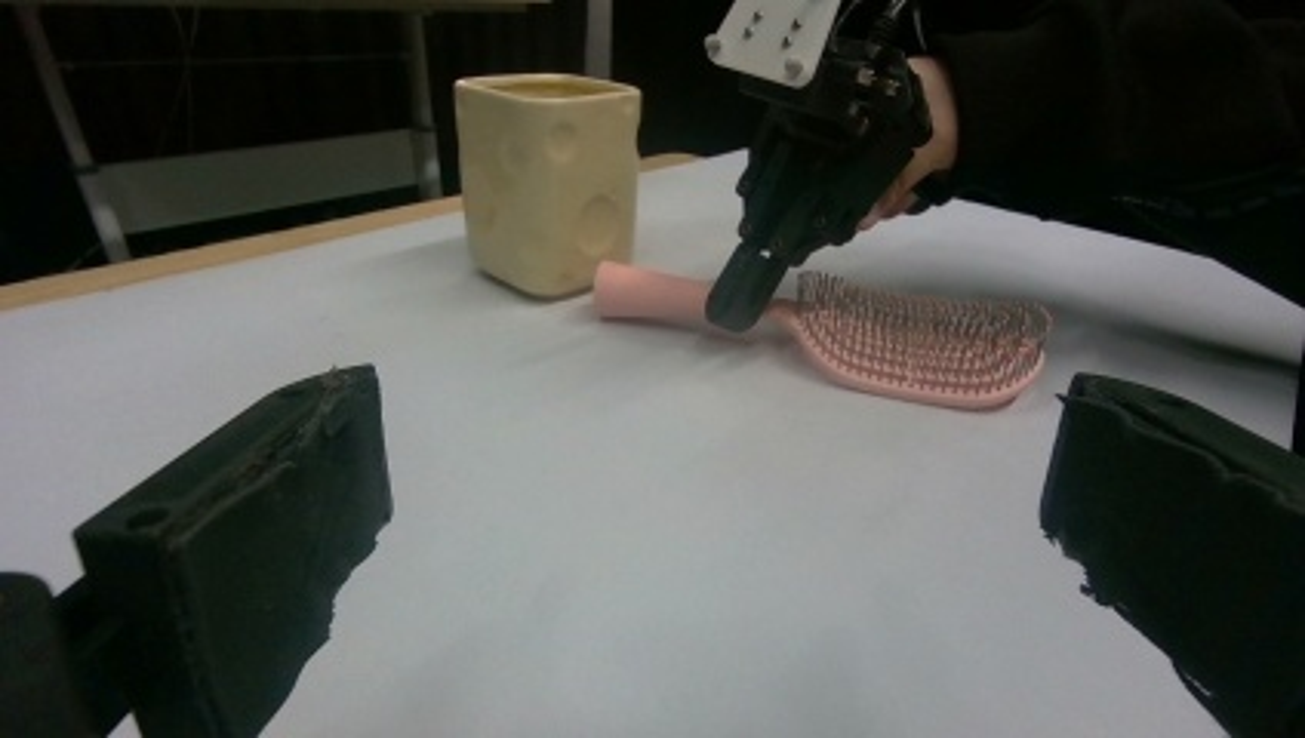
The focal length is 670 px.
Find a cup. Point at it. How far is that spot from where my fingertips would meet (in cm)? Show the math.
Where the fingertips would meet: at (709, 413), depth ≈ 11.4 cm
Cup: at (546, 124), depth ≈ 32.8 cm
Ahead = object depth - fingertip depth = 32.8 - 11.4 = 21.4 cm
Right of the fingertips ≈ -6.2 cm
Down from the fingertips ≈ -12.8 cm
Total distance = sqrt(ahead^2 + right^2 + down^2) = sqrt(21.4^2 + (-6.2)^2 + (-12.8)^2) = 25.7 cm
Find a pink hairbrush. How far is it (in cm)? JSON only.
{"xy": [943, 352], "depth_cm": 33.2}
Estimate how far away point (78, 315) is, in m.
0.34
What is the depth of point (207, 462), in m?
0.06
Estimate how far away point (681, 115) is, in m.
1.54
